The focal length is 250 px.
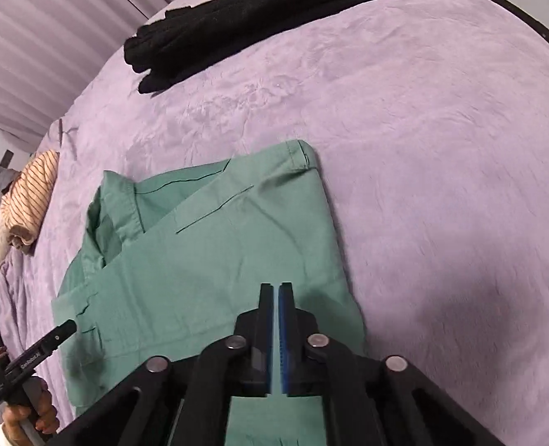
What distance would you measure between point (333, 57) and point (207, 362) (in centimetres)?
25.3

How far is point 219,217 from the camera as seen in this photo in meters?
0.205

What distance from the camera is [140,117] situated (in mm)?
353

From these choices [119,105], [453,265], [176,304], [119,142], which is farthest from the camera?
[119,105]

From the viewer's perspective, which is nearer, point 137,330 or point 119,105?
point 137,330

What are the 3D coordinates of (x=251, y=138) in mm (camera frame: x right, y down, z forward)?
(-21, -75, 220)

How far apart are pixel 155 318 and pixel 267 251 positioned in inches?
5.33

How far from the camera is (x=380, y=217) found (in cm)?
15.0

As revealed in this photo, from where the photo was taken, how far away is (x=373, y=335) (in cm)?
13.3

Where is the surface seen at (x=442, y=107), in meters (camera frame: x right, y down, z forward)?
(0.116, -0.081, 0.137)

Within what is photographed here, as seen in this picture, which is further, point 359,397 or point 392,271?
point 392,271

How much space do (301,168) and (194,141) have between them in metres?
0.140

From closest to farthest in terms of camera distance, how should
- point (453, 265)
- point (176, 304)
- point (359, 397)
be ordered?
point (359, 397), point (453, 265), point (176, 304)

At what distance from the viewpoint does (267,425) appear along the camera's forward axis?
0.139m

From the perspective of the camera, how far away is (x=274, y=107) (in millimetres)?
220

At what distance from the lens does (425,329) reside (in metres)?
0.117

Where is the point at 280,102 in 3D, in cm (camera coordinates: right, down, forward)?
(0.6, -11.1, 21.9)

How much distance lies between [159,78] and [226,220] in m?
0.314

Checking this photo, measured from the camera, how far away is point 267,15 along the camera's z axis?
0.814 feet

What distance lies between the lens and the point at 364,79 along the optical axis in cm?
17.9

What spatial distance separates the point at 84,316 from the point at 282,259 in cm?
32.2

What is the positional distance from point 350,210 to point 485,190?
92mm

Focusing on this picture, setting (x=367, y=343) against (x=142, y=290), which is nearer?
(x=367, y=343)
